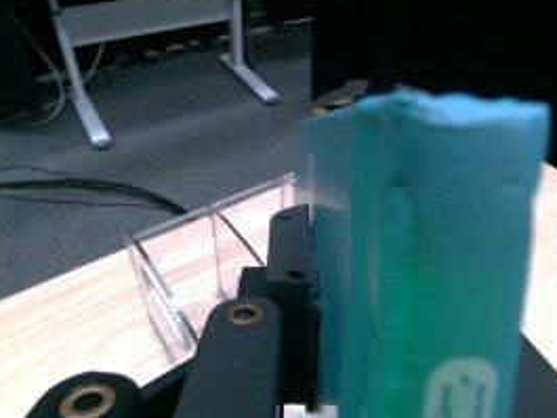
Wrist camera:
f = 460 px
Q1. Give me the depth of the organizer at (194, 261). [feet] Number only.
A1. 1.7

Q2. Give me the depth of the surface at (17, 251). [feet] Number only.
A2. 4.6

Q3. Give me the depth of the surface at (148, 219). [feet] Number only.
A3. 4.9

Q4. Give me the depth of the surface at (87, 332). [feet] Number only.
A4. 1.5

